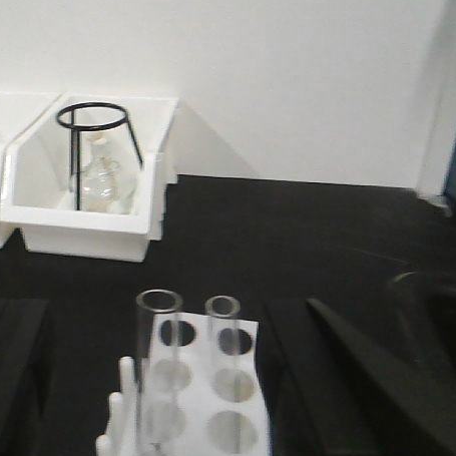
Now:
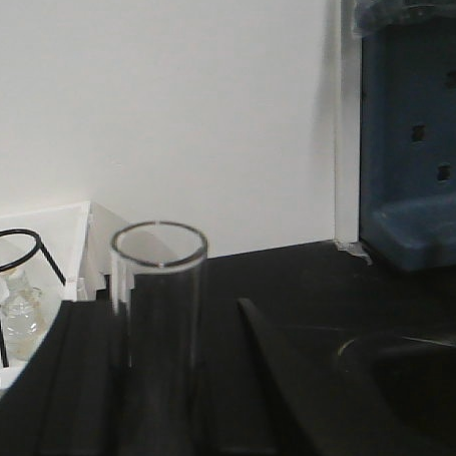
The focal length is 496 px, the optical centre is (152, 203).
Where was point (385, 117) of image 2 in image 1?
out of view
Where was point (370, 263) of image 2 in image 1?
[449, 215]
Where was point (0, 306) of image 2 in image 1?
[81, 169]
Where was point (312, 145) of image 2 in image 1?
[419, 83]
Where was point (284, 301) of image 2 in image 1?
[350, 229]
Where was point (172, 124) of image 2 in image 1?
[280, 33]
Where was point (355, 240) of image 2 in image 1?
[438, 192]
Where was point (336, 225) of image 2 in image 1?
[420, 176]
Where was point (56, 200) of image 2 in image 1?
[148, 90]
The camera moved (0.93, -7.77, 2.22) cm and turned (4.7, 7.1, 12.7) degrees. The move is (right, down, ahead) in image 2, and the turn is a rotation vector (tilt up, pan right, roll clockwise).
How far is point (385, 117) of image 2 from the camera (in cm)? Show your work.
In image 1: out of view, so can't triangulate
Depth by eye ≈ 56.6 cm
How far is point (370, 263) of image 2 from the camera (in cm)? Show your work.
In image 1: (449, 215)
Lens distortion: small
With the camera's turn undone = (449, 215) rotated by (-4.7, -7.1, -12.7) degrees = (371, 198)
Disparity in y = 198 − 263 = -65 px
Pixels from centre = 198 − 203 = -5 px
Depth = (focal length × move down − pixels from centre × move ahead) / disparity = (496 × (-7.77) − (-5) × 2.22) / (-65) = (-3853.92 − (-11.1)) / (-65) = -3842.82 / (-65) = 59.1 cm
